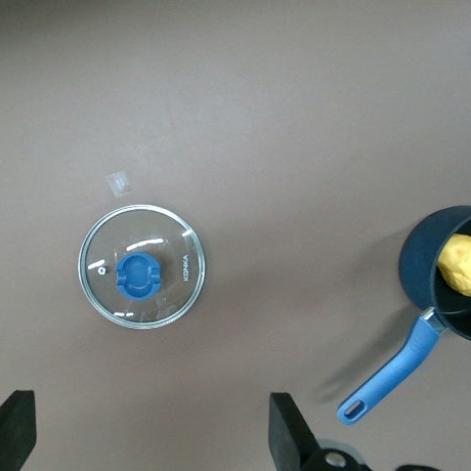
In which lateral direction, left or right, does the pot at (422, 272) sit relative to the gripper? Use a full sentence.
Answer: To bring the tool in line with the pot at (422, 272), nudge it right.
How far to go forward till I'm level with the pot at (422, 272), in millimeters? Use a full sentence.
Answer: The forward offset of the pot at (422, 272) from the gripper's fingertips along the gripper's pointing direction is 326 millimeters.
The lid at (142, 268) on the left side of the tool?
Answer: Yes
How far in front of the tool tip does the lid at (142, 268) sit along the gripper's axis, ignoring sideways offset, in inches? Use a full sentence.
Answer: The gripper's remaining advance to be level with the lid at (142, 268) is 13 inches.
